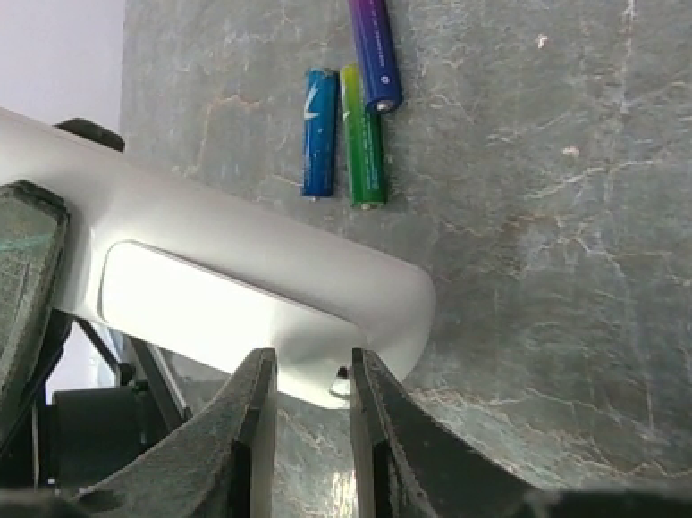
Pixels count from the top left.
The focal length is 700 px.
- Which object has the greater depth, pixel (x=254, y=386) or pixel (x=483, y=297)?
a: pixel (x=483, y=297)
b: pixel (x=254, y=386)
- a
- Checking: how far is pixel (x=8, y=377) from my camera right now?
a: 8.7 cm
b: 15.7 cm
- b
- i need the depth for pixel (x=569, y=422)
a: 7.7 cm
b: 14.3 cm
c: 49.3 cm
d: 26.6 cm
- b
